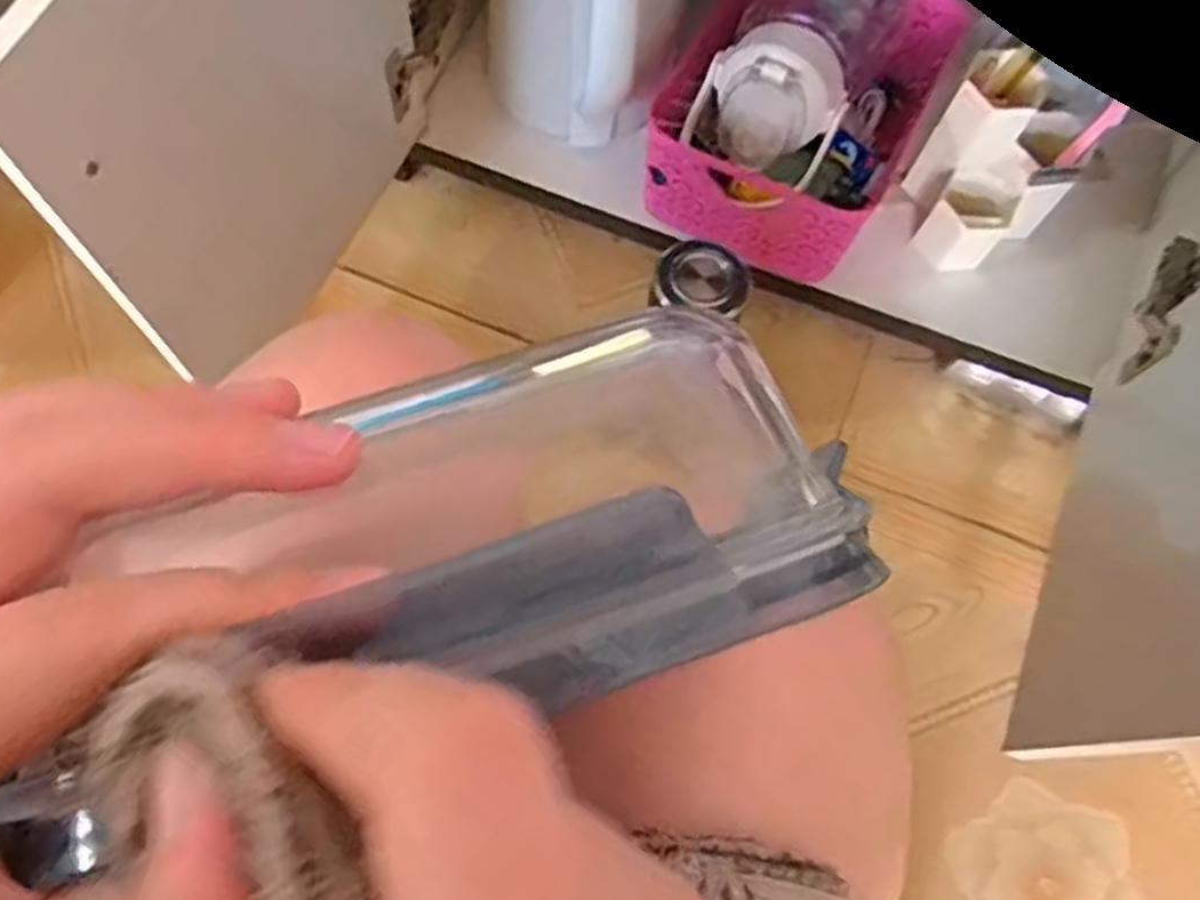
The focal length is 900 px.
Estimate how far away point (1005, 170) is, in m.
0.616
